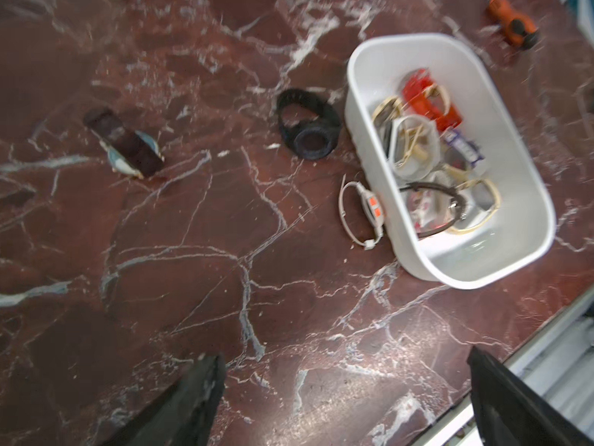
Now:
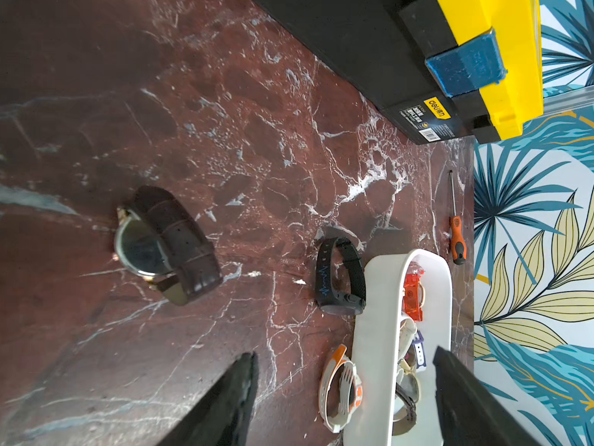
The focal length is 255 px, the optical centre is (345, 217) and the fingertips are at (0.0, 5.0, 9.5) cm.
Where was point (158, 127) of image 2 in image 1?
[111, 96]
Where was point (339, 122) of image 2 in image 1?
[251, 12]
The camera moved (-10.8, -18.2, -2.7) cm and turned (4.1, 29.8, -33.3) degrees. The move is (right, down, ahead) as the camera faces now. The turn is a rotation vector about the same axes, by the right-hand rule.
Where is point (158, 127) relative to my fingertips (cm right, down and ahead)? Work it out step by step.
Match in image 1: (111, 96)
Lens distortion: small
Corrected for the turn = (111, 96) rotated by (-4.1, -29.8, 33.3) degrees = (-68, -229)
Shift in y = -229 - 127 = -356 px
Pixels from centre = -229 - 217 = -446 px
Depth = (focal length * move down - pixels from centre * move ahead) / shift = (255 * (-18.2) - (-446) * (-2.7)) / (-356) = (-4641 - 1204.2) / (-356) = -5845.2 / (-356) = 16.4 cm
Right of the camera: about -12.1 cm
Down from the camera: about -5.5 cm
From the fingertips = (right, down, depth) - fingertips = (-12.1, -5.5, 16.4) - (0.0, 5.0, 9.5) = (-12.1, -10.5, 6.9) cm
Between the fingers? no
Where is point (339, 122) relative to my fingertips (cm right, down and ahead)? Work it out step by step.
Match in image 1: (251, 12)
Lens distortion: small
Corrected for the turn = (251, 12) rotated by (-4.1, -29.8, 33.3) degrees = (244, -62)
Shift in y = -62 - 122 = -184 px
Pixels from centre = -62 - 217 = -279 px
Depth = (focal length * move down - pixels from centre * move ahead) / shift = (255 * (-18.2) - (-279) * (-2.7)) / (-184) = (-4641 - 753.3) / (-184) = -5394.3 / (-184) = 29.3 cm
Right of the camera: about -0.7 cm
Down from the camera: about -10.3 cm
From the fingertips = (right, down, depth) - fingertips = (-0.7, -10.3, 29.3) - (0.0, 5.0, 9.5) = (-0.7, -15.3, 19.8) cm
Between the fingers? no
